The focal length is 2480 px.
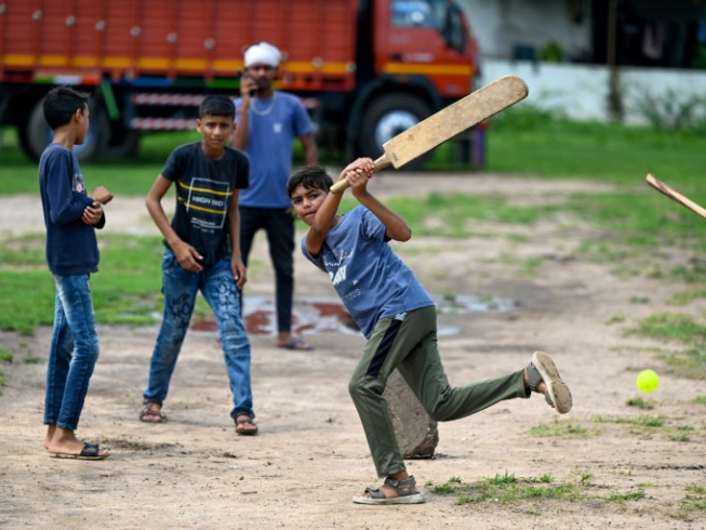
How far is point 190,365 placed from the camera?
16212 mm

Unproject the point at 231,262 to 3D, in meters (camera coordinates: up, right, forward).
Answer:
(0.01, -0.66, 13.43)

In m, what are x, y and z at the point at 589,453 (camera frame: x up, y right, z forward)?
(-0.91, 1.14, 11.96)

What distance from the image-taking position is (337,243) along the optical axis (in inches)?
415

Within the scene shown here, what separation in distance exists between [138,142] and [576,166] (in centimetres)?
802

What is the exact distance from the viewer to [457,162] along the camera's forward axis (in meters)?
44.7

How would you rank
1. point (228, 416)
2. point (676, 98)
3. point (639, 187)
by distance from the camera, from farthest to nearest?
point (676, 98)
point (639, 187)
point (228, 416)

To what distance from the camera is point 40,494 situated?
10.2m

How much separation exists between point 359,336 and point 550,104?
4344 centimetres

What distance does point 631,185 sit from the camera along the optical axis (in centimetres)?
3847

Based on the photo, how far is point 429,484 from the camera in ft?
35.6

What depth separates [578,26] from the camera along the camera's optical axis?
210 ft

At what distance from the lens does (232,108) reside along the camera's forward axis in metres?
13.2

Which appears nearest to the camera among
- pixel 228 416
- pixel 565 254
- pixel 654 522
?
pixel 654 522

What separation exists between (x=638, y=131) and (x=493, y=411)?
4437 cm

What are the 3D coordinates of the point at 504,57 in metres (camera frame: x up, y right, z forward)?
(5.17, 3.78, 61.90)

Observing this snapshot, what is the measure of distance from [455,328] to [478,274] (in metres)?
4.57

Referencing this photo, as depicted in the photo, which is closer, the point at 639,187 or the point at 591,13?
the point at 639,187

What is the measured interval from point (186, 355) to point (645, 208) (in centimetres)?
1674

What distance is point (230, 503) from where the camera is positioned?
33.3 feet

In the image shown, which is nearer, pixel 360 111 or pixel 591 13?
pixel 360 111

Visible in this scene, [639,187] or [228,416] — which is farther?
[639,187]

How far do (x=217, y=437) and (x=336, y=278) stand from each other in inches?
94.9
